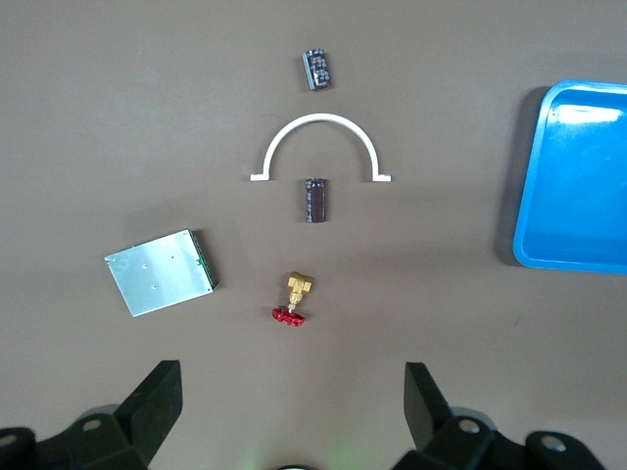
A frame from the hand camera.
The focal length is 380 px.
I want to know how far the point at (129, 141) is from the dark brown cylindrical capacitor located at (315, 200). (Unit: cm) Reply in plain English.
The actual distance between the point at (129, 141) and the dark brown cylindrical capacitor located at (315, 200) is close to 28.0 centimeters.
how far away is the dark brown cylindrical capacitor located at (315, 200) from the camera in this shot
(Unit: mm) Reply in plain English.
The dark brown cylindrical capacitor located at (315, 200) has a depth from the camera of 540 millimeters.
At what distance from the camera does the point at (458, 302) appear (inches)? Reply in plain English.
The depth of the point at (458, 302) is 23.8 inches.
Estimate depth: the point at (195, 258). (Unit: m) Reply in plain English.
The point at (195, 258) appears at a camera distance of 0.543 meters.
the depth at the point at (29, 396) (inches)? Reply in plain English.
From where the picture was taken, the point at (29, 396) is about 24.7 inches away.
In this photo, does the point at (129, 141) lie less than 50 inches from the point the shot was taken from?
yes
